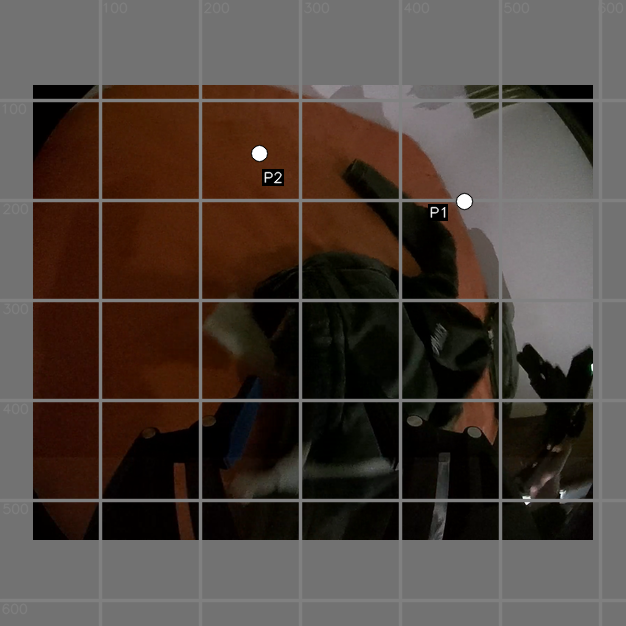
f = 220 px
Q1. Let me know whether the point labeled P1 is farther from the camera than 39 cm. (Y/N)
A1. Y

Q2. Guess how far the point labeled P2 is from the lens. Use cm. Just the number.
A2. 18.8

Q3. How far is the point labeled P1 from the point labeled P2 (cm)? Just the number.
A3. 107.2

